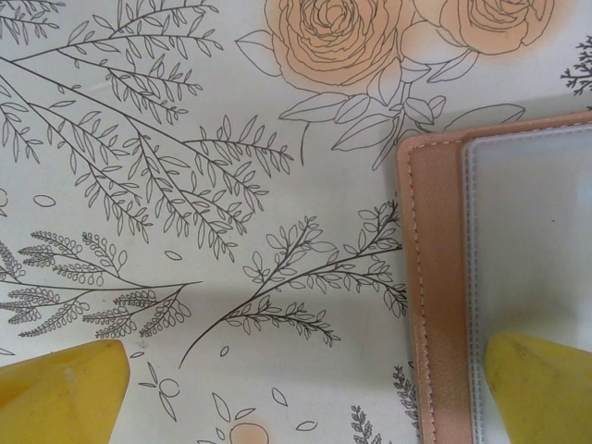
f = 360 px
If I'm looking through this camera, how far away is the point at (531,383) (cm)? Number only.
7.6

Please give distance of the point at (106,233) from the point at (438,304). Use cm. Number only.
10.3

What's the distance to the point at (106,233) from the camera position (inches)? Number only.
4.5

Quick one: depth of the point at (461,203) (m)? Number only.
0.093

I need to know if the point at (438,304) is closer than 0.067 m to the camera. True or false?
false

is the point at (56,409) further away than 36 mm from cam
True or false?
true

